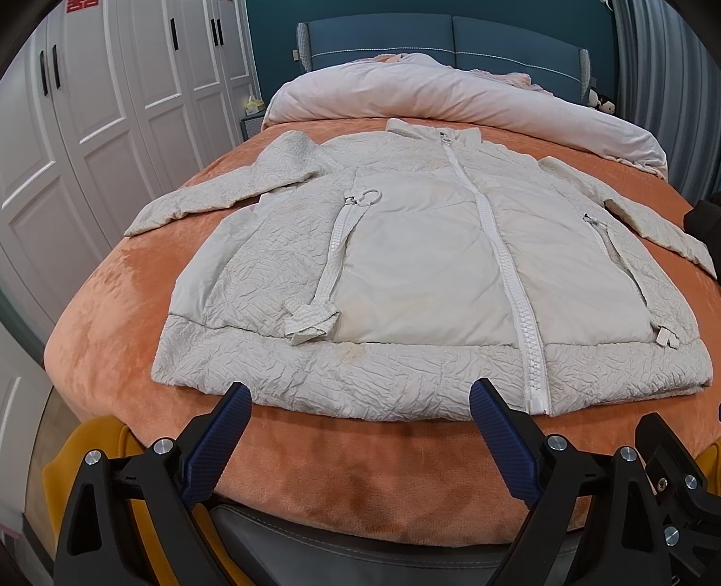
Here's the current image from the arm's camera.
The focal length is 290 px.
Q1. is point (214, 426) closer than 4.3 centimeters to the camera
A1. No.

Q2. What distance is point (364, 502) from the camera at in cm?
A2. 13.7 centimeters.

Q3. What's the distance to point (323, 442) from the camera position in cm?
A3. 16.7 centimeters.

Q4. Which sits in front relative to the camera, point (495, 145) or point (564, 467)?
A4. Point (564, 467).

Q5. Distance of point (230, 78) from the lens in cm?
A5. 138.3 centimeters.

Q6. Camera-to-point (325, 389) range in cm?
A6. 15.7 centimeters.

Q7. Any idea how far point (364, 502) is from point (495, 145) in cm?
A7. 64.3 centimeters.

Q8. How far are point (230, 78) and point (323, 442) from each other in cm?
A8. 213.9 centimeters.

